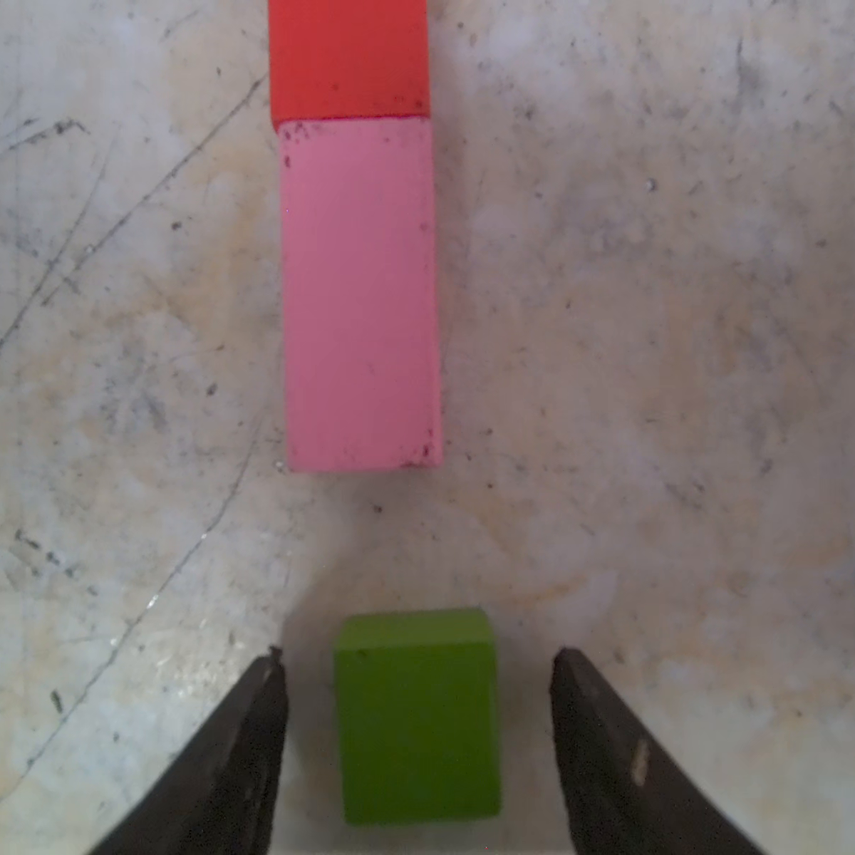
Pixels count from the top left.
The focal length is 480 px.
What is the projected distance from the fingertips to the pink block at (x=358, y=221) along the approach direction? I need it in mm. 32 mm
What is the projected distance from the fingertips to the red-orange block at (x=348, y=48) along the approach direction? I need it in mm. 45 mm
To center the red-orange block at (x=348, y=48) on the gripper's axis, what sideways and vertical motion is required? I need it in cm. left: 1.2 cm, up: 10.6 cm
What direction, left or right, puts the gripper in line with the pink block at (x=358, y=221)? left
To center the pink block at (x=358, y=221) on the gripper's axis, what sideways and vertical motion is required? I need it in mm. left: 10 mm, up: 79 mm
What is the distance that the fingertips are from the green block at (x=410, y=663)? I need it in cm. 1.3 cm
